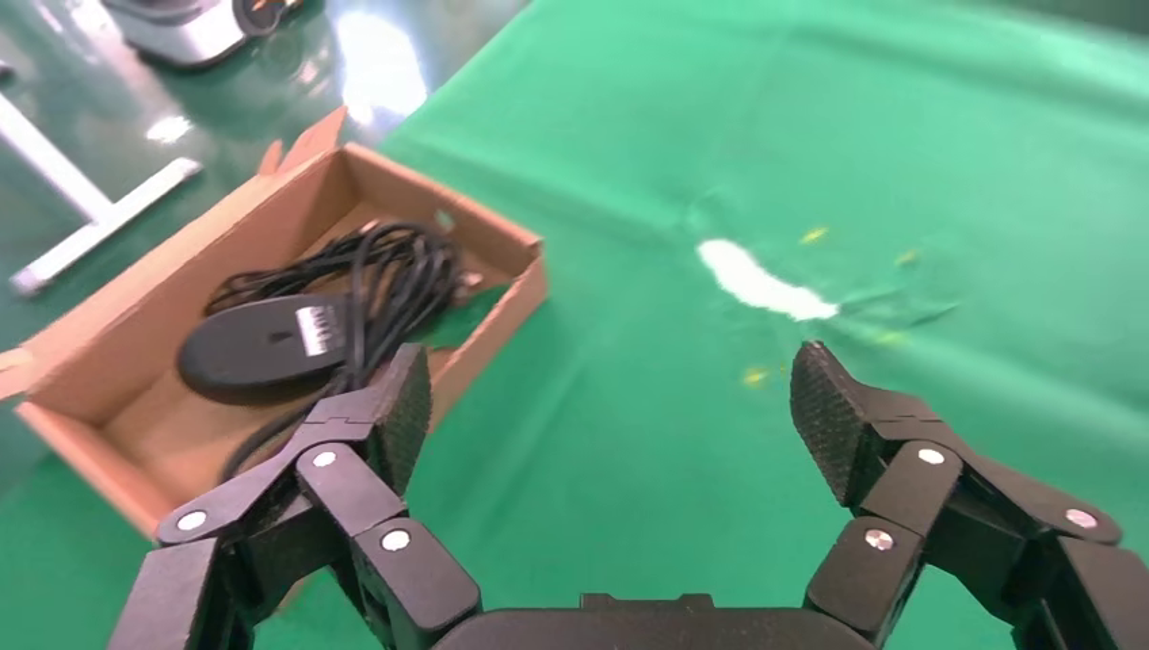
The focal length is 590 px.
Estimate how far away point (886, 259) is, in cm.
40.2
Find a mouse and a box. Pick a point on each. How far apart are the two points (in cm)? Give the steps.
Mouse: pixel (258, 345), depth ≈ 33.6 cm
Box: pixel (504, 302), depth ≈ 34.2 cm
Gap across the image ≈ 14.3 cm
Depth gap = 34.2 - 33.6 = 0.6 cm
Total distance = sqrt(gap across the image^2 + depth gap^2) = sqrt(14.3^2 + 0.6^2) = 14.3 cm
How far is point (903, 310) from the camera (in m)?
0.380
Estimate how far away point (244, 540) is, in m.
0.096
